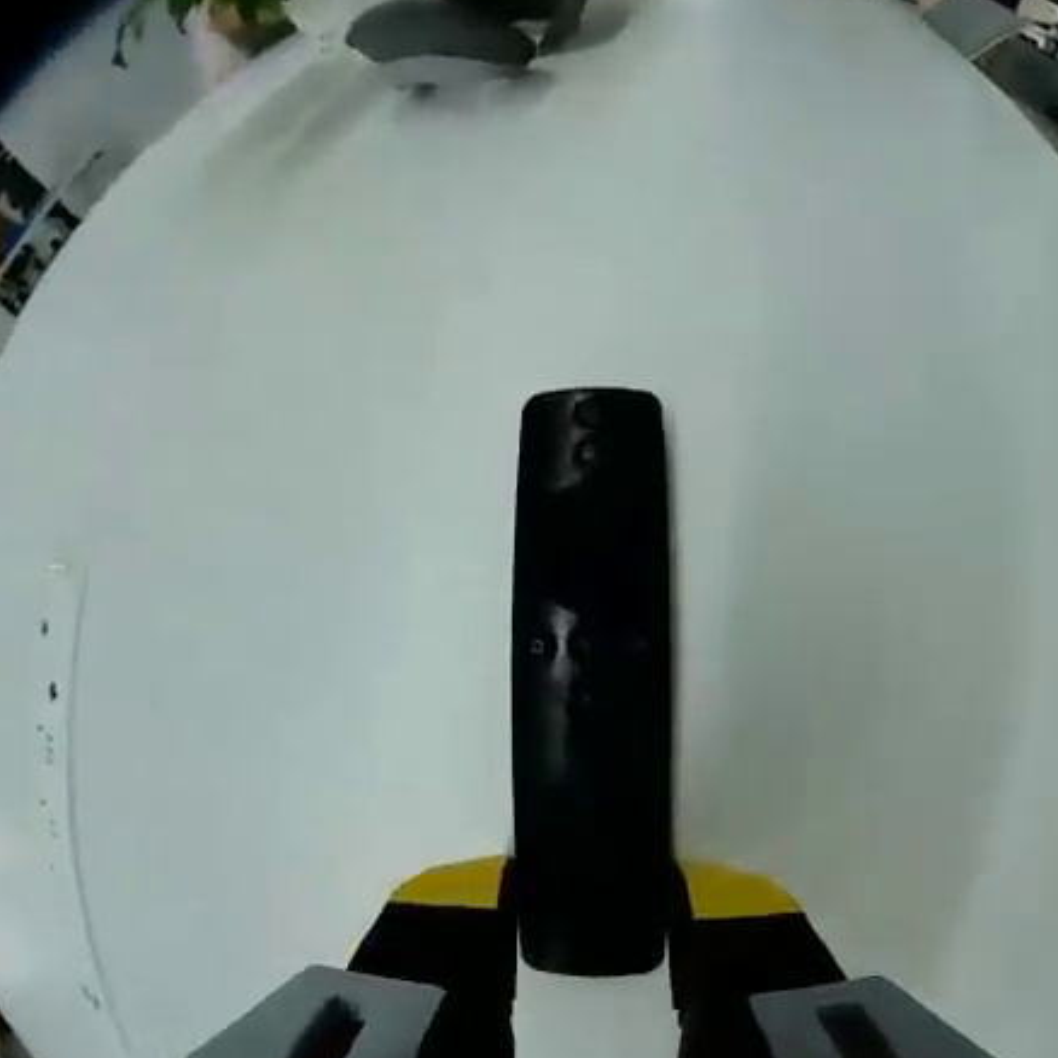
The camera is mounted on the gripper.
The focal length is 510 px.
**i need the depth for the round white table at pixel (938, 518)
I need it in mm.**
roughly 130 mm

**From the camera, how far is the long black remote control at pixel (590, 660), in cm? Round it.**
roughly 11 cm

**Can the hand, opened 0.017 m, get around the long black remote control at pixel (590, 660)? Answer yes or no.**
no

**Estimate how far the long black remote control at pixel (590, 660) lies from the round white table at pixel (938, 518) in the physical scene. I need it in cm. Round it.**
roughly 11 cm

